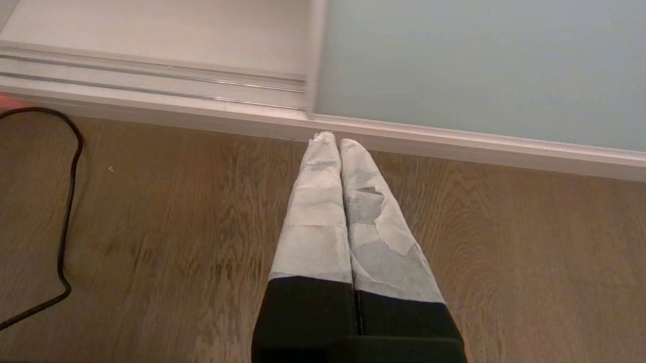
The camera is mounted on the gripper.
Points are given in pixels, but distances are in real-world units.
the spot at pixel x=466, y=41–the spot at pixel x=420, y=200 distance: 322 millimetres.
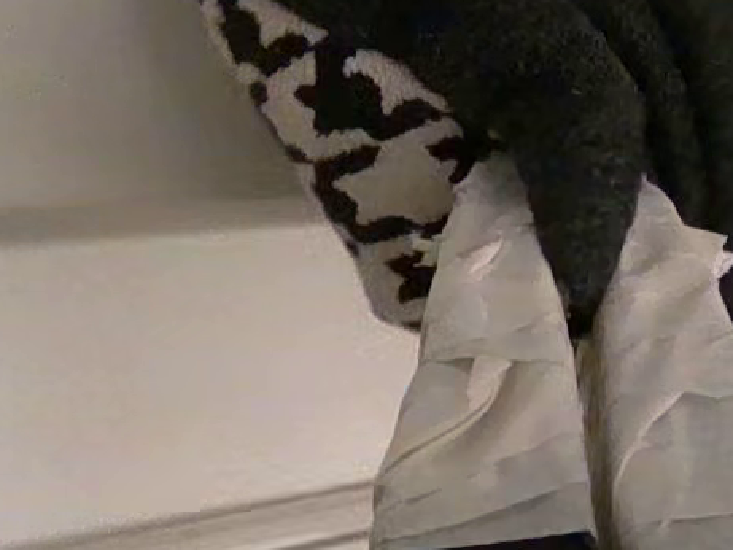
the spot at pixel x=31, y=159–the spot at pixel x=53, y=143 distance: 6 millimetres.
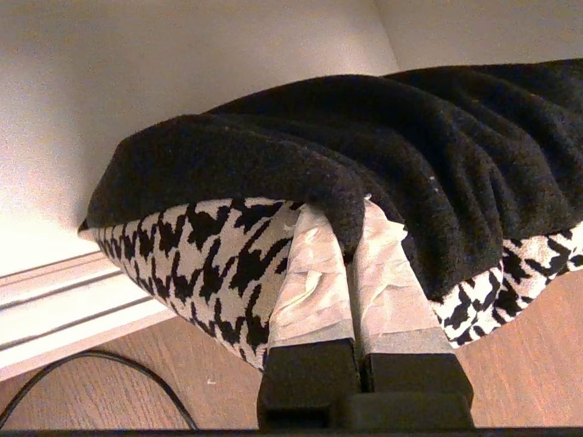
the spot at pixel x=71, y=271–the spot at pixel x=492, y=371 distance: 845 millimetres.
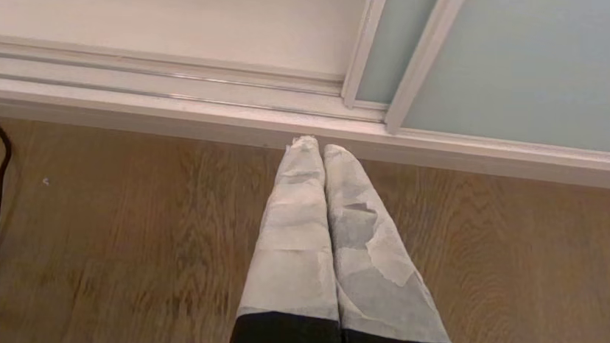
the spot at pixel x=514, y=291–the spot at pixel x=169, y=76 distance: 628 millimetres.
